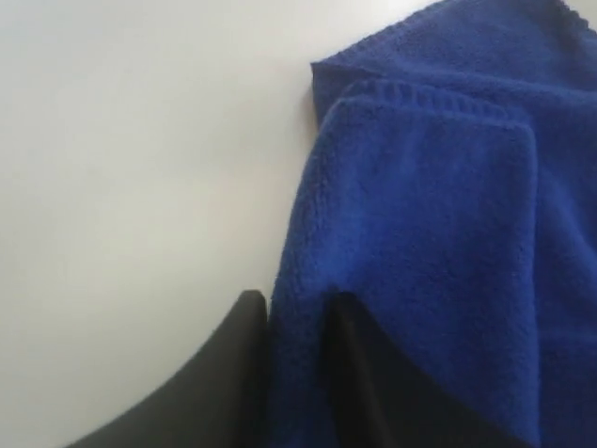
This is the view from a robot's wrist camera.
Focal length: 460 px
Q: From the camera's viewpoint, is the spot at (242,320) closer in than the spot at (63,211)?
A: Yes.
Q: How far off is the spot at (242,320) from the towel @ (440,186)?
A: Straight line: 77mm.
Q: How distant is the spot at (481,212) from the spot at (74,113)?
A: I'd say 136mm.
Q: Pick the nearer of the spot at (148,41) and the spot at (481,212).
A: The spot at (481,212) is the nearer one.
Q: The towel @ (440,186) is how far from the camera?
A: Estimated at 142mm.
Q: distance the spot at (412,191) and the spot at (63,211)
A: Just about 106mm.
Q: Distance of the spot at (148,41) relative to the spot at (237,178)?
A: Close to 66mm.
Q: Give me the depth of the spot at (237,178).
A: 148mm.
